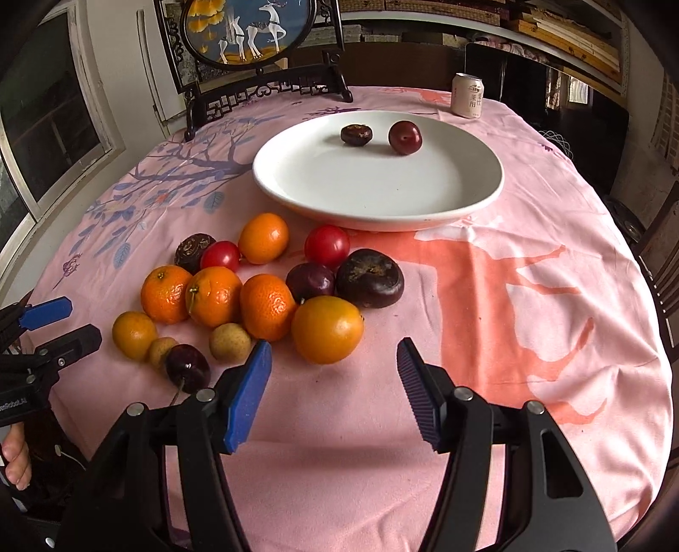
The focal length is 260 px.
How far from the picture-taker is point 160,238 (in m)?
0.232

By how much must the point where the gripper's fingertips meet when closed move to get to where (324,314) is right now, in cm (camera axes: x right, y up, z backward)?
(-0.7, 1.8, 0.1)

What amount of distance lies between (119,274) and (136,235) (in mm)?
63

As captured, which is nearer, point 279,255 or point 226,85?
point 279,255

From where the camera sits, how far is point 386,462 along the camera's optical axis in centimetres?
9.9

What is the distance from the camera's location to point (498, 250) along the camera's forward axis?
0.177m

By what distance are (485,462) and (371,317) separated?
117 mm

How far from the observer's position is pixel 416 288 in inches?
6.58

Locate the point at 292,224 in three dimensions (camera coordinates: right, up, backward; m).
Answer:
(-0.037, 0.045, -0.218)

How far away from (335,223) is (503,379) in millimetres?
149

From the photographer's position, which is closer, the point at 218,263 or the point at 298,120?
the point at 218,263

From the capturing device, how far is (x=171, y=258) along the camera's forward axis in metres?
0.208

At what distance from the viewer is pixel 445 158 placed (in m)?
0.262

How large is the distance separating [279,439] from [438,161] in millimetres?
297

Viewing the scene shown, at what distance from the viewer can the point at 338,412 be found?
0.123 m

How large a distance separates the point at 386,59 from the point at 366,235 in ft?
3.826

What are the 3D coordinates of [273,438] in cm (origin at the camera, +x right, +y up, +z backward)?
(-3.3, -8.4, -11.5)

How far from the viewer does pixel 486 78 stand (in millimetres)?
1958

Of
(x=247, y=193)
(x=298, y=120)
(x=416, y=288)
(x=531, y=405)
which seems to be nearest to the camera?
(x=531, y=405)

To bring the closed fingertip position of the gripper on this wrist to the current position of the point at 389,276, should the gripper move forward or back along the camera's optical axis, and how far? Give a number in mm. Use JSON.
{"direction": "forward", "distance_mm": 22}

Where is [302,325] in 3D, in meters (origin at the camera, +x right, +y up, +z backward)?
(-0.017, -0.024, -0.127)

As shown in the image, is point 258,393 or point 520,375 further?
point 520,375

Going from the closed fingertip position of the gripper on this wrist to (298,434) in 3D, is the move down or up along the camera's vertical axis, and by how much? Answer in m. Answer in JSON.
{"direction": "down", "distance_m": 0.044}

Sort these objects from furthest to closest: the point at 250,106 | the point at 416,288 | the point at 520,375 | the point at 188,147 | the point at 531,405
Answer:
the point at 250,106, the point at 188,147, the point at 416,288, the point at 520,375, the point at 531,405

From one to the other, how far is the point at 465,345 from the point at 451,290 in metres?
0.040

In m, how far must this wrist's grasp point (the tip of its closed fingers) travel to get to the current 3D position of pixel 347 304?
0.024

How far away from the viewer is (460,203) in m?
0.205
